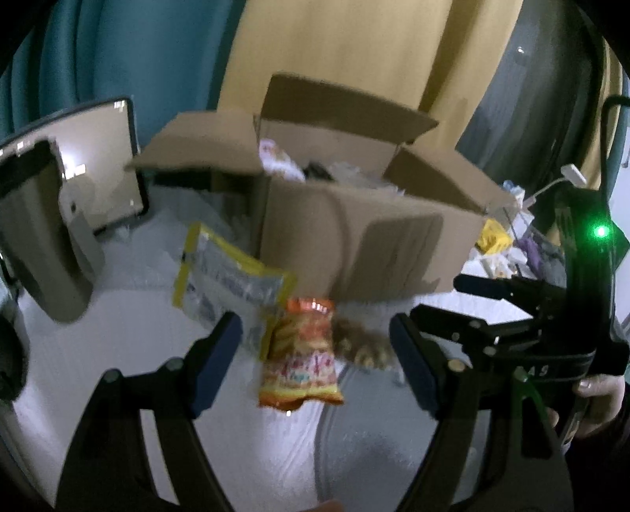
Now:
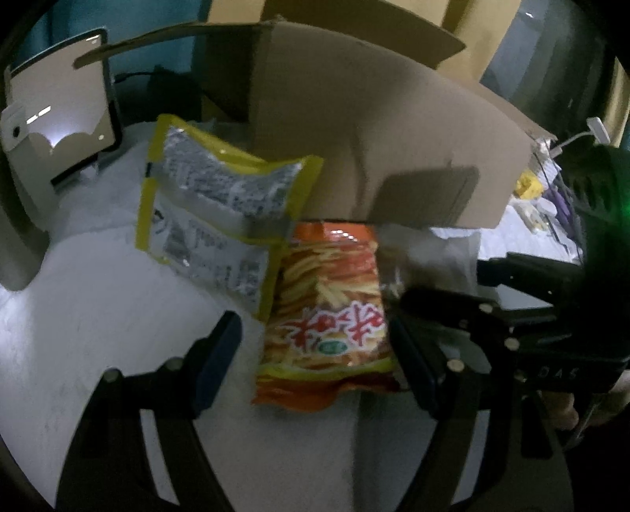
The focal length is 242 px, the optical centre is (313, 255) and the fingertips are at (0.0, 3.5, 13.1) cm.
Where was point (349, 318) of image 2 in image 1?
[312, 361]
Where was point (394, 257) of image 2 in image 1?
[346, 327]
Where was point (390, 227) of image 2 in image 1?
[348, 305]
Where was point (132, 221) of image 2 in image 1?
[168, 286]
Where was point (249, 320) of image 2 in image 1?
[254, 359]
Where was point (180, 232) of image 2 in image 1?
[209, 303]
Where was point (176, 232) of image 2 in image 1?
[206, 302]
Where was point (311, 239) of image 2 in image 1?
[292, 312]
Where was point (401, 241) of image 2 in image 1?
[354, 315]
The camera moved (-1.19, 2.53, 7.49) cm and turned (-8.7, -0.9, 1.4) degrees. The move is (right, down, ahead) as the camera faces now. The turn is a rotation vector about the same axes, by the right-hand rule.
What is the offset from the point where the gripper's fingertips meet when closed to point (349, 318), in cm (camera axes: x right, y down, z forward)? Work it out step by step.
Match in image 1: (312, 361)
Lens distortion: small
With the camera's turn undone = (312, 361) rotated by (8.7, 0.9, -1.4) degrees = (318, 320)
Disparity in x = 318 − 349 = -31 px
Pixels from centre = 318 − 313 = 5 px
Depth = (focal length × move right − pixels from centre × move ahead) ÷ disparity = (242 × (-1.19) − 5 × 7.49) ÷ (-31) = (-287.98 − 37.45) ÷ (-31) = -325.43 ÷ (-31) = 10.5 cm
Right of the camera = (x − centre x) × depth ÷ focal length = (349 − 313) × 10.5 ÷ 242 = 1.6 cm
Down from the camera = (y − centre y) × depth ÷ focal length = (318 − 255) × 10.5 ÷ 242 = 2.7 cm
From the fingertips = (right, down, depth) − fingertips = (1.6, 2.7, 10.5) − (0.0, 3.5, 13.1) = (1.6, -0.8, -2.6) cm
Between the fingers? maybe
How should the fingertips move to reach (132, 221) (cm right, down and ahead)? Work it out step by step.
Match in image 1: (168, 286)
Lens distortion: too large to triangulate
Estimated depth ≈ 13.8 cm
Right of the camera ≈ -13.2 cm
Down from the camera ≈ -2.4 cm
From the fingertips = (right, down, depth) − fingertips = (-13.2, -2.4, 13.8) − (0.0, 3.5, 13.1) = (-13.2, -5.9, 0.7) cm
Between the fingers? no
